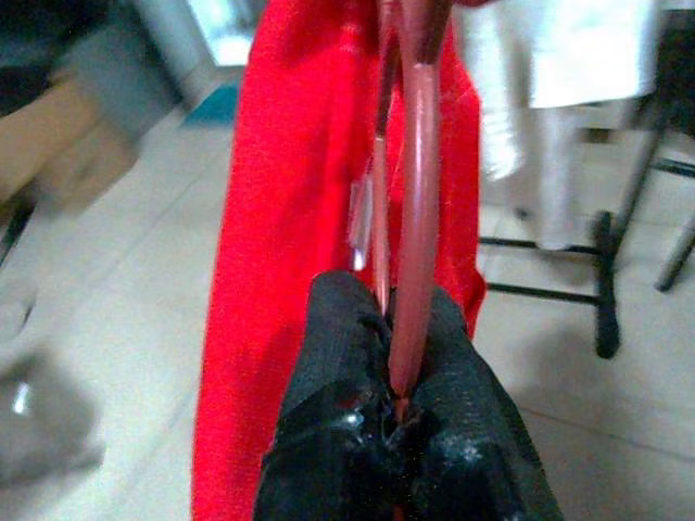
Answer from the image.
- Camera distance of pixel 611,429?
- approximately 0.788 m
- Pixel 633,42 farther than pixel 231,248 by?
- approximately 0.335 m
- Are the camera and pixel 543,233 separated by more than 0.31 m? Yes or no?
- yes
